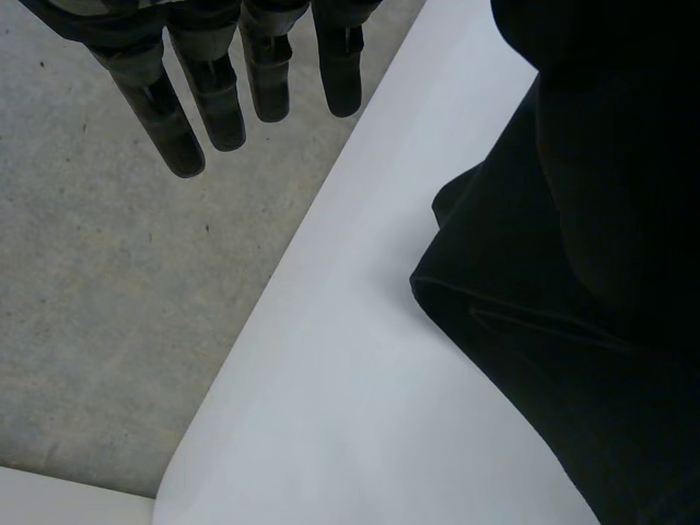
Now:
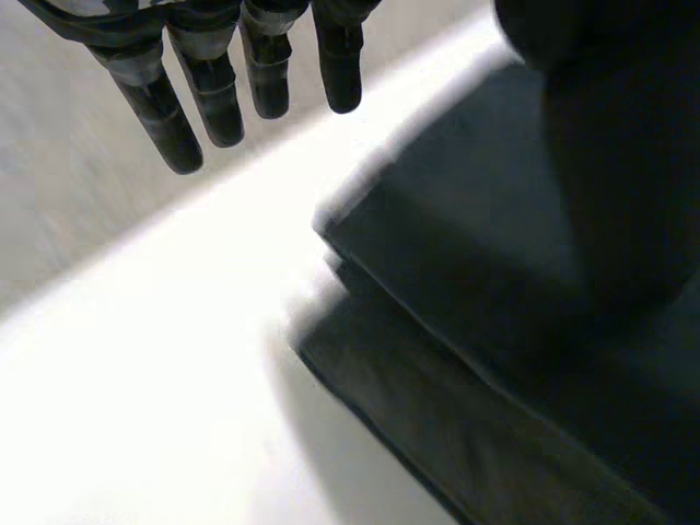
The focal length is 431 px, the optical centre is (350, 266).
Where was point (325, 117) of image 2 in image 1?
hidden
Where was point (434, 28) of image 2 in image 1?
out of view
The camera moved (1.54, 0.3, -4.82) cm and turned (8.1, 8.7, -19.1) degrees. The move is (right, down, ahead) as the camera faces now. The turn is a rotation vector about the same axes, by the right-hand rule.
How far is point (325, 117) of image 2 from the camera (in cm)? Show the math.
In image 1: hidden, so can't triangulate
Depth by eye ~ 60.0 cm
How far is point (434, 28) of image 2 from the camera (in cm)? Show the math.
In image 1: out of view, so can't triangulate
Depth by eye ~ 63.4 cm
